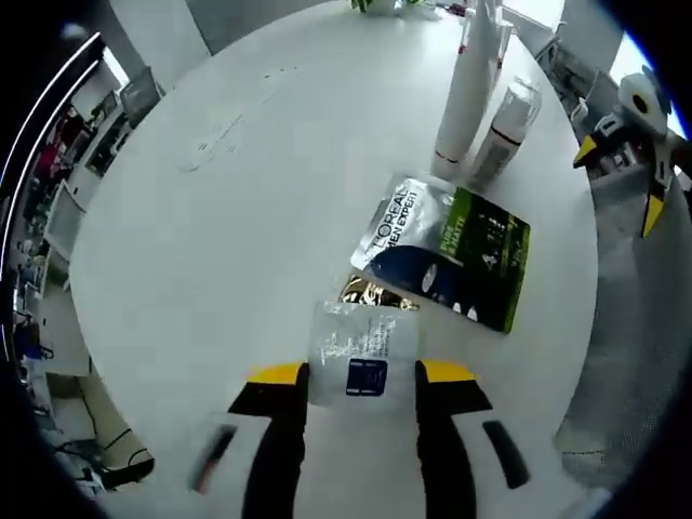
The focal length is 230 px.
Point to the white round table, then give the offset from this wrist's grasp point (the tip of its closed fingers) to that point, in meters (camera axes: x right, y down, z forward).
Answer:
(216,217), offset (-0.151, -0.098, 0.103)

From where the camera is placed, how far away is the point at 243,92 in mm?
315

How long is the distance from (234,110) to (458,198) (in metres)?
0.379

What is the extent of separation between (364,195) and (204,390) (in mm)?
263

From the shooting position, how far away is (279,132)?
0.257 meters

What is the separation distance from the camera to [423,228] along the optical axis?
193mm

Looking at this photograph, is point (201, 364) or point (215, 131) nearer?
point (201, 364)

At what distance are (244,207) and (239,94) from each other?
0.958 feet

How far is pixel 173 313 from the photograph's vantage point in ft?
0.659

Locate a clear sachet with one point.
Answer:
[360,346]

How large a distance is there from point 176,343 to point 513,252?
1.210 ft

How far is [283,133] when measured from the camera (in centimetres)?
25.5

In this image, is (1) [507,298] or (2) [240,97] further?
(2) [240,97]

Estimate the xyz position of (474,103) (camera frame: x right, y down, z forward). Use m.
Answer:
(0.086, -0.109, 0.114)

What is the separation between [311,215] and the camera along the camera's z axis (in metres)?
0.213

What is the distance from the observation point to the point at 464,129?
0.140 meters

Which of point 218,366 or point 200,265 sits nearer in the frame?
point 218,366

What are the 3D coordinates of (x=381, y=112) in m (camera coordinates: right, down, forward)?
(0.040, -0.188, 0.249)

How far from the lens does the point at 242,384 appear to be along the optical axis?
17.3 cm

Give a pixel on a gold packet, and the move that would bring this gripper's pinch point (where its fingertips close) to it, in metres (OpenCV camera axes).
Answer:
[373, 291], offset (0.022, -0.024, 0.061)
